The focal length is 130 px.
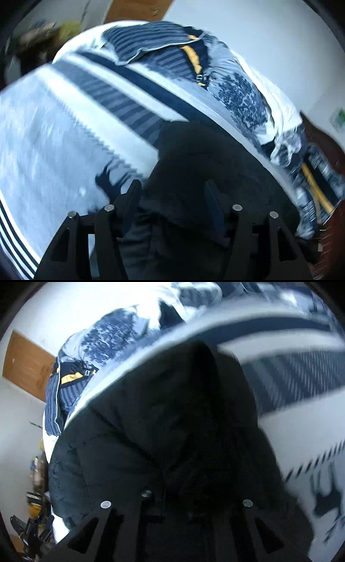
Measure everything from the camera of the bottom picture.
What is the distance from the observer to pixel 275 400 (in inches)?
4.92

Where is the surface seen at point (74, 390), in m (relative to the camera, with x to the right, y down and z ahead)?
(-0.567, -0.246, 0.563)

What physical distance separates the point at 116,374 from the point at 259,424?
422 millimetres

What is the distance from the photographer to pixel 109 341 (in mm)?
401

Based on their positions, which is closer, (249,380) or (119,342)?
(249,380)

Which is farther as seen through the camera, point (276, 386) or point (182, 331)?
point (182, 331)

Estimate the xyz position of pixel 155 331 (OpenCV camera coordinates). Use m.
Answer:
(-0.067, -0.365, 0.366)

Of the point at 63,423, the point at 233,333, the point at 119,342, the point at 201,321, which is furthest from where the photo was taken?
the point at 63,423

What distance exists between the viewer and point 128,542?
0.040 meters

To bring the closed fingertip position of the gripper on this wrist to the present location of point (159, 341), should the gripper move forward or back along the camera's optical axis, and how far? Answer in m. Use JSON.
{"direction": "forward", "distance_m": 0.187}

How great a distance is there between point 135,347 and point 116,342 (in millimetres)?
123

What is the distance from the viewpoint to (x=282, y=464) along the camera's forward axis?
10.1 cm

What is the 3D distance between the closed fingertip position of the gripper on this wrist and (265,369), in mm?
183

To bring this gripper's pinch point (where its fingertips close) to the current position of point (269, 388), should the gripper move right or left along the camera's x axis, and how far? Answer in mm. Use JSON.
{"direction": "right", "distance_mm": 122}

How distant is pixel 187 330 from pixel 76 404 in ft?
2.088

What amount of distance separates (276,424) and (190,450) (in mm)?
103

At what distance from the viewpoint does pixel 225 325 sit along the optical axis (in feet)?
0.694

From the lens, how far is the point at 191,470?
0.403 ft

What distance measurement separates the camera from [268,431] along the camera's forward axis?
0.396 ft

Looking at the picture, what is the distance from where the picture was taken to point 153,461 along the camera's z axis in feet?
0.475

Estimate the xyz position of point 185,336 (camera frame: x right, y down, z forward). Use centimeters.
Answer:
(2.6, -24.1, 26.4)

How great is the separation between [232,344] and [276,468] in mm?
215

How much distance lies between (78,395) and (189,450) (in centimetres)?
76.0

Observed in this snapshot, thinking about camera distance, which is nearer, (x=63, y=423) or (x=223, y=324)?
(x=223, y=324)

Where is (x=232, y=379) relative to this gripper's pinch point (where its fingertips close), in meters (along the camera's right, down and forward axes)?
(0.064, -0.098, 0.000)

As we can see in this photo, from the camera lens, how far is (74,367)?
51.3cm

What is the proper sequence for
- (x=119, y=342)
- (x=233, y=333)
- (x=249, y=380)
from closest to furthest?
(x=249, y=380) < (x=233, y=333) < (x=119, y=342)
